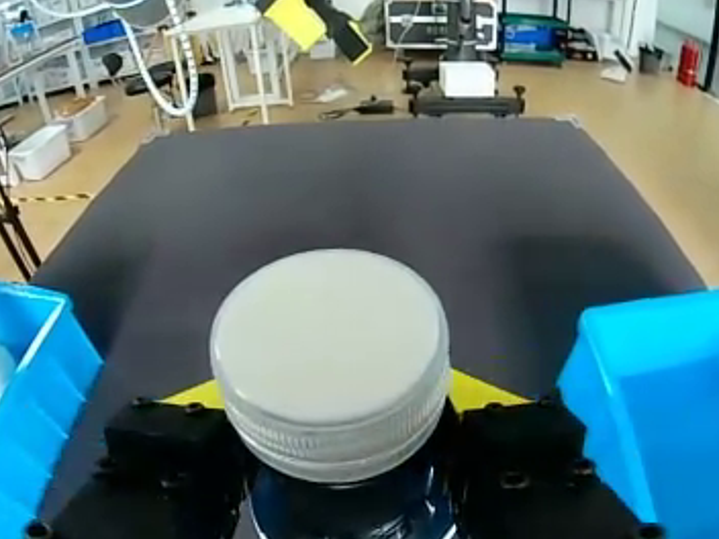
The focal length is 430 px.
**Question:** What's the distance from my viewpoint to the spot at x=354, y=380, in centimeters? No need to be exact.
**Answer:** The depth is 7 centimeters.

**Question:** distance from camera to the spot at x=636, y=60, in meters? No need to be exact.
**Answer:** Approximately 3.36 meters.

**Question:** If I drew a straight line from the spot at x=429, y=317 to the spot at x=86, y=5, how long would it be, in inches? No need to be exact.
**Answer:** Somewhere around 191 inches.

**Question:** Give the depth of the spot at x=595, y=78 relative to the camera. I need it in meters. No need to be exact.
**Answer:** It's 3.00 meters away.

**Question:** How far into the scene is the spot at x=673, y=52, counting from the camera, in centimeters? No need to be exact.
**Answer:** 329 centimeters from the camera.

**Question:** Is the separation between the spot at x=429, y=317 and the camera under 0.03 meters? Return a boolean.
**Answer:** false

